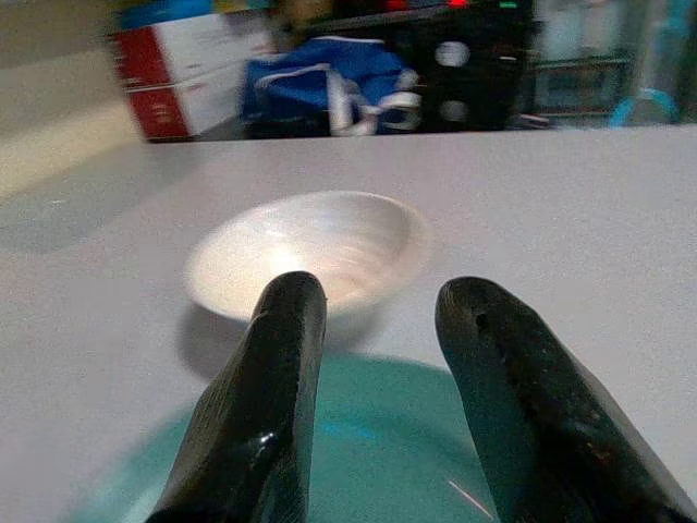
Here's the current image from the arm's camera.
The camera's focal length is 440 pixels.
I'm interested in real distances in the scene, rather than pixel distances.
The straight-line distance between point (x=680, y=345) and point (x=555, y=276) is 80 millimetres.
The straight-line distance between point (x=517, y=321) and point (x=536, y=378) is 14 millimetres.
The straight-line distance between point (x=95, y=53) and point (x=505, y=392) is 1013 millimetres.
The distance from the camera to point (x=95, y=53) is 843 millimetres.
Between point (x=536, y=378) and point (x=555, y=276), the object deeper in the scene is point (x=555, y=276).
